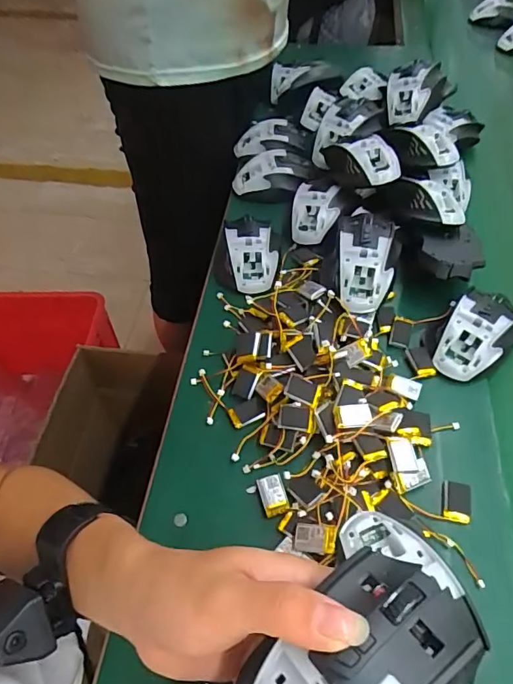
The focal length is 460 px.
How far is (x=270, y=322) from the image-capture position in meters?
0.49

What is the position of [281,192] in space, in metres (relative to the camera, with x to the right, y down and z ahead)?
(0.033, -0.198, 0.616)

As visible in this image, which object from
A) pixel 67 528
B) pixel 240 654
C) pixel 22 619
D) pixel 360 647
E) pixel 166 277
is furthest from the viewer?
pixel 166 277

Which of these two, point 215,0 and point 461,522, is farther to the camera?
point 215,0

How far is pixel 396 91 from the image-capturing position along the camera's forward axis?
0.65m

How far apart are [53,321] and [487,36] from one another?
1131 mm

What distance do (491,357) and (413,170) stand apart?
0.900ft

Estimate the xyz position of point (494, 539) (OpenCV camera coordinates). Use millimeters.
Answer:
(190, 158, 367)

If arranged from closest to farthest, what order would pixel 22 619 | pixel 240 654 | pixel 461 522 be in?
pixel 240 654, pixel 22 619, pixel 461 522

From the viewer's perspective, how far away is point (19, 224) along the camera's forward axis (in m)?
1.78

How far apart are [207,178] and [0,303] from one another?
578mm

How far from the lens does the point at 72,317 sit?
1.11 metres

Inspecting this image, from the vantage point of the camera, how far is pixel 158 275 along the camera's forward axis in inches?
34.33

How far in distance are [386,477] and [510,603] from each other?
0.12m

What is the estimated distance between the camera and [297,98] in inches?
29.15

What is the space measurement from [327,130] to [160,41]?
0.24m

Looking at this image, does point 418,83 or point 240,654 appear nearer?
point 240,654

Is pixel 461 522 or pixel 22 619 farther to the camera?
pixel 461 522

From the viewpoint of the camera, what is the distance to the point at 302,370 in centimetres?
44.1

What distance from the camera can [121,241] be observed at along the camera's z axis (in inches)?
65.91

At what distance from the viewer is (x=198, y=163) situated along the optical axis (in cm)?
100.4

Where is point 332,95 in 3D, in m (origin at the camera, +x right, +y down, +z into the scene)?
(0.113, -0.365, 0.693)

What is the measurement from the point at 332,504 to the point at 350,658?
0.639 feet
